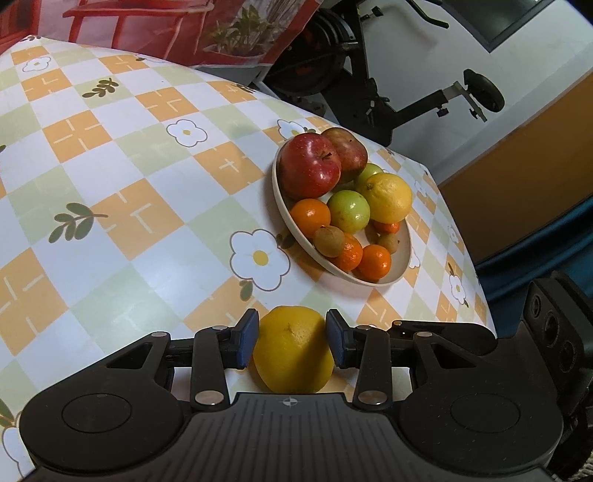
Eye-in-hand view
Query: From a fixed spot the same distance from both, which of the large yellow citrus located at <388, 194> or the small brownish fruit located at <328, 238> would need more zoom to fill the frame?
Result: the small brownish fruit
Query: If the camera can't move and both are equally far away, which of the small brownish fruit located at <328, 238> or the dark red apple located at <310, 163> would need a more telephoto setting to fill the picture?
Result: the small brownish fruit
